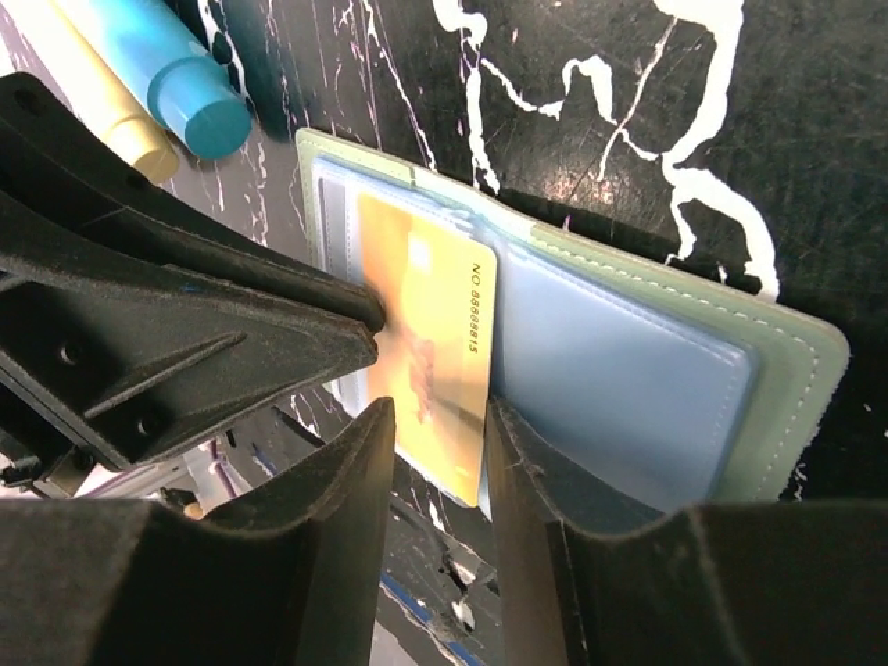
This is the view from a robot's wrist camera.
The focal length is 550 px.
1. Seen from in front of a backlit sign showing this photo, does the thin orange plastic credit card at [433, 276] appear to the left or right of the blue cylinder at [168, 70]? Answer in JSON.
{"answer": "right"}
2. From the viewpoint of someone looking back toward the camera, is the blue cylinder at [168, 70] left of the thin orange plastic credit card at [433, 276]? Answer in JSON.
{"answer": "no"}
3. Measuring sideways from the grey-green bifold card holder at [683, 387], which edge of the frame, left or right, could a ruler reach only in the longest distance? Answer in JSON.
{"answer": "left"}
